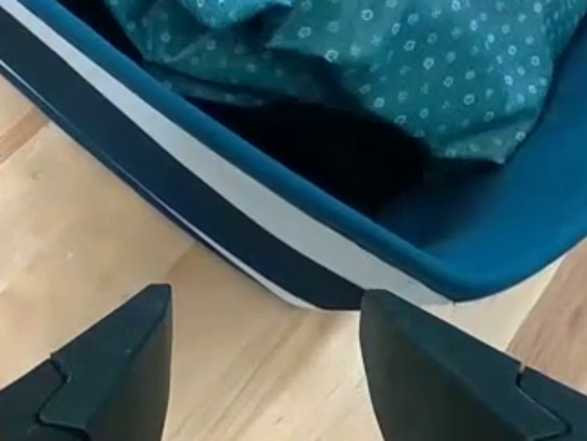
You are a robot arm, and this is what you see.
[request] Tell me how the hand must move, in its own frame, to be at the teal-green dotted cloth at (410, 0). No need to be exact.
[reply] Right: 2 in; up: 2 in; forward: 3 in.
